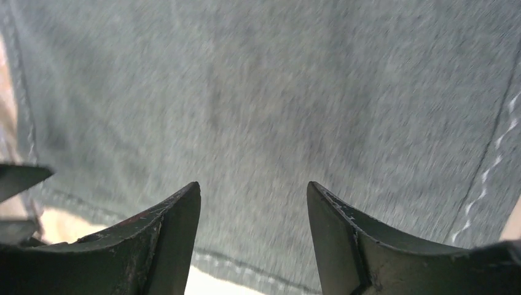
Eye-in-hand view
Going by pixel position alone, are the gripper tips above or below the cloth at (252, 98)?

below

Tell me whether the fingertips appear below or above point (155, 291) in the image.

above

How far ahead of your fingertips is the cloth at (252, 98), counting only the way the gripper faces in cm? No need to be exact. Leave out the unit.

8

